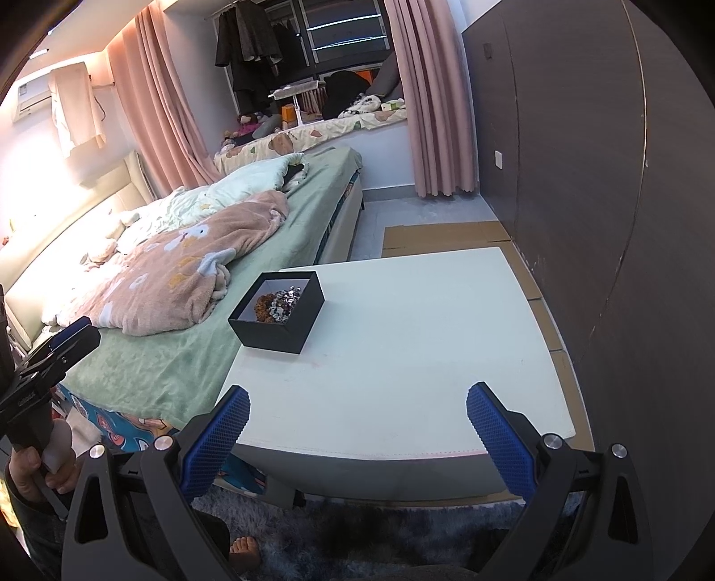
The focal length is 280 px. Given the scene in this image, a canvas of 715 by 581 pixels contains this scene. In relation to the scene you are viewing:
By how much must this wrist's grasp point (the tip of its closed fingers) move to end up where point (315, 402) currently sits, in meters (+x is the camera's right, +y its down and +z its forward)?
(-0.052, 0.080, 0.188)

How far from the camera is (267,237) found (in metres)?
0.72

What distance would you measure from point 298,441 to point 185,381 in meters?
0.24

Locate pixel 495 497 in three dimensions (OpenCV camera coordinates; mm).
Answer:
(332, 461, 481)

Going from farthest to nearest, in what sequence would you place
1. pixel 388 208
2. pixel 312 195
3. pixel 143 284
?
pixel 388 208
pixel 312 195
pixel 143 284

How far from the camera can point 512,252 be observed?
117.1 centimetres

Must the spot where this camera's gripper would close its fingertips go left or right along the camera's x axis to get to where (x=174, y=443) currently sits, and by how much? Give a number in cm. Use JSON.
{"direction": "left", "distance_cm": 5.5}

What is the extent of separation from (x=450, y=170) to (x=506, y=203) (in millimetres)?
492

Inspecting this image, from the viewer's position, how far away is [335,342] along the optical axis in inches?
15.20

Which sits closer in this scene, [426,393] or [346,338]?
[426,393]

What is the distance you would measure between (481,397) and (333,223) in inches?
42.78

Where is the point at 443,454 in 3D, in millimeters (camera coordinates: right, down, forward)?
(85, 148, 236)

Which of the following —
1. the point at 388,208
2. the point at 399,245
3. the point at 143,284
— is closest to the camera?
the point at 143,284

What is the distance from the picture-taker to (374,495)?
17.29 inches

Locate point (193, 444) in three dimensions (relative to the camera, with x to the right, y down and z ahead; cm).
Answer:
(-4.9, 4.1, 6.4)

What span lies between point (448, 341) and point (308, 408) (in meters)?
0.20

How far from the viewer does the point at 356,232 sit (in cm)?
161.0

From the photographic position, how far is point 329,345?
38.5cm

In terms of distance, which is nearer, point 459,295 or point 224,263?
point 459,295

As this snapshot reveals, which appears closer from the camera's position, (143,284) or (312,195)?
(143,284)

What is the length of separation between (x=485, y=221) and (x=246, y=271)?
1.37 metres

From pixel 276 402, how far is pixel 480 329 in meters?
0.28

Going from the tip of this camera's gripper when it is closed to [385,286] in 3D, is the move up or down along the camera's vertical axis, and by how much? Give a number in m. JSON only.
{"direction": "up", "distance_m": 0.068}

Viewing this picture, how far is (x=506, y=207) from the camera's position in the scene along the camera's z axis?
1230mm

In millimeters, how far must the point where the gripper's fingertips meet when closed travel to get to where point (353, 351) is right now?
241

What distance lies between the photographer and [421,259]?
0.49 meters

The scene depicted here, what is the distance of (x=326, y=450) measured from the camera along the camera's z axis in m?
0.27
